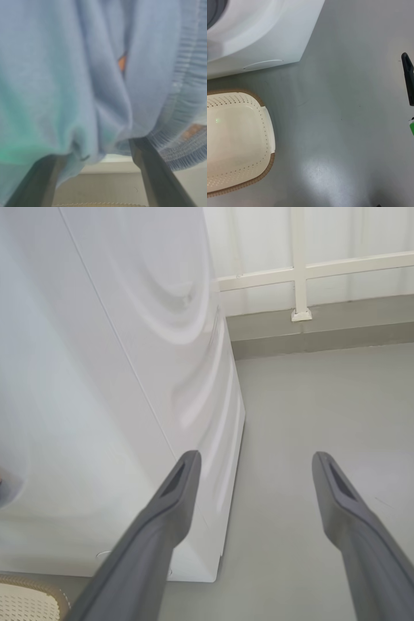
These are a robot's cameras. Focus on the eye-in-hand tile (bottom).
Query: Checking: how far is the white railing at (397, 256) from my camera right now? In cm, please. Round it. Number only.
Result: 87
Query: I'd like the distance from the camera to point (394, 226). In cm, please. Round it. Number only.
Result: 88
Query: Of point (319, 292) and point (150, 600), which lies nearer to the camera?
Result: point (150, 600)
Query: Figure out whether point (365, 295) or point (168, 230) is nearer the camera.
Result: point (168, 230)
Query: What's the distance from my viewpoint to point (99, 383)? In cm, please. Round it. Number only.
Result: 22
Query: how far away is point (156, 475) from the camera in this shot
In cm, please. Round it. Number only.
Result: 28
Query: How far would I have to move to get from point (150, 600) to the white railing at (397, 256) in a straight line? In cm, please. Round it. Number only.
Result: 117
